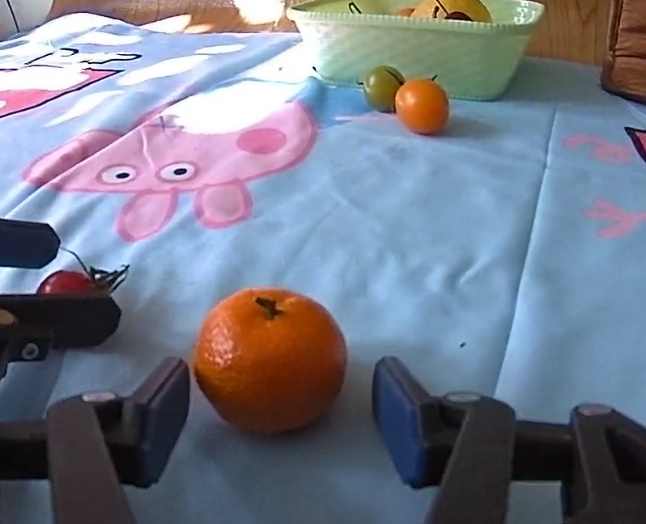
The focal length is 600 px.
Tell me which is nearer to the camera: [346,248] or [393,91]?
[346,248]

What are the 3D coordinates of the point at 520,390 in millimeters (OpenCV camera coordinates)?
(59, 39, 171)

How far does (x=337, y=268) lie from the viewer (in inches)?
8.90

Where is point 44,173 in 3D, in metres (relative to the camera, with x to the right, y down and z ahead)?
(-0.154, -0.048, 0.307)

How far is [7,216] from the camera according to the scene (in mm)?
273

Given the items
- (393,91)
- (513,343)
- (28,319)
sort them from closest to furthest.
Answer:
(28,319), (513,343), (393,91)

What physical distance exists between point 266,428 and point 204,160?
20.3 cm

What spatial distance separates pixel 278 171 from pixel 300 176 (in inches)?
0.50

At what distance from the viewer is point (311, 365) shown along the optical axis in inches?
5.41

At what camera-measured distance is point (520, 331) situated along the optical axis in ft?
0.623

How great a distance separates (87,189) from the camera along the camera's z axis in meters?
0.291

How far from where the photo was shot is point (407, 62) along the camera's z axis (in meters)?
0.378

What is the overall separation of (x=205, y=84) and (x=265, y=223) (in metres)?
0.218

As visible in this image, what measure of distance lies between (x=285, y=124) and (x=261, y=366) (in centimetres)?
23.7

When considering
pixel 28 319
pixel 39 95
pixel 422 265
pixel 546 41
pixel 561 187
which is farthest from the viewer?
pixel 546 41

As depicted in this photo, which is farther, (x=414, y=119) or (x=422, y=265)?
(x=414, y=119)

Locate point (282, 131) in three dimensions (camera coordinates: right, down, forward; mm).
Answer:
(-23, -75, 342)

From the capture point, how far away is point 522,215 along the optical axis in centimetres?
25.0

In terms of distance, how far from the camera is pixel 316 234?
24.6cm

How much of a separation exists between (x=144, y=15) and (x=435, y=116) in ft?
1.649

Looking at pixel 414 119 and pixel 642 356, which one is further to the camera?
pixel 414 119

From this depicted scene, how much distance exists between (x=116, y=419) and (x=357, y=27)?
0.336 metres

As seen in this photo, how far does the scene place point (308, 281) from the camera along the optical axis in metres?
0.221
